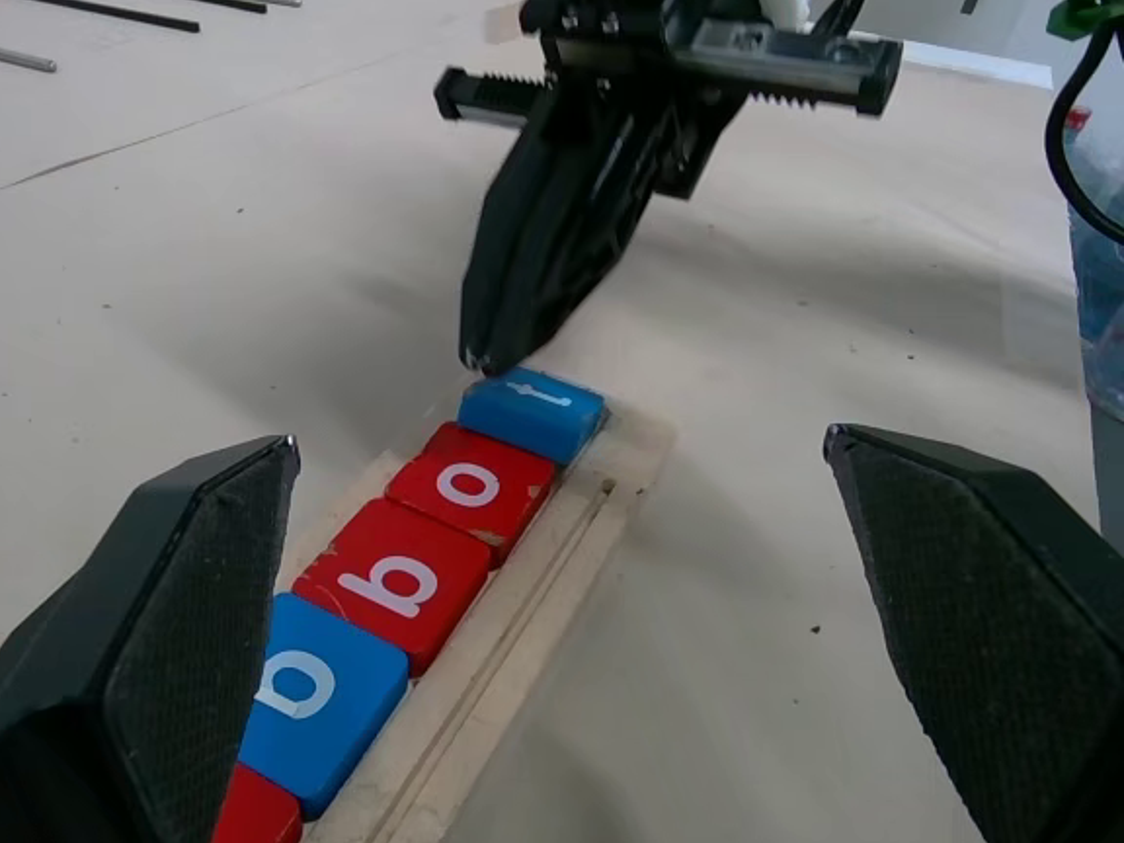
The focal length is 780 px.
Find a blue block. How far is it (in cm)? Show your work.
Pixel: (332, 680)
Edges: (271, 780), (350, 625)
Span in the image = sqrt((350 - 271)^2 + (780 - 625)^2) = 174 px
Physical span: about 3.0 cm
Distance = focal length * physical span / span in the image = 780 * 3.0 / 174 = 13.4 cm
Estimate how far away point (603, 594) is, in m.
0.175
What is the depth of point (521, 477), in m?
0.182
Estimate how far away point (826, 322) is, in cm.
27.9
